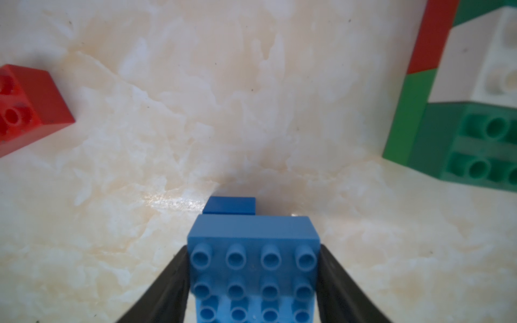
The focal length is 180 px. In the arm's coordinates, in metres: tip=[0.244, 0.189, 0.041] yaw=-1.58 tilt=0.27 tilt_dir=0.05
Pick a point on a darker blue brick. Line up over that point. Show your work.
Darker blue brick: at (229, 206)
Spot straight below the gripper: (254, 259)
Gap right in the picture ≈ -0.015 m
Gap up in the picture ≈ 0.019 m
Picture right, in the arm's axes = (cos(yaw), sin(yaw)) = (cos(-1.58), sin(-1.58)) = (-0.009, -1.000)
Picture up, in the arm's axes = (-sin(yaw), cos(yaw)) = (1.000, -0.009)
Move = gap right × picture right + gap up × picture up = -0.015 × (-0.009, -1.000) + 0.019 × (1.000, -0.009) = (0.019, 0.015) m
Target = tip + move = (0.244, 0.189) + (0.019, 0.015) = (0.263, 0.204) m
Length of the move = √(0.019² + 0.015²) = 0.024 m
Lined up before moving (within 0.02 m)? 0.024 ≥ 0.02, so no
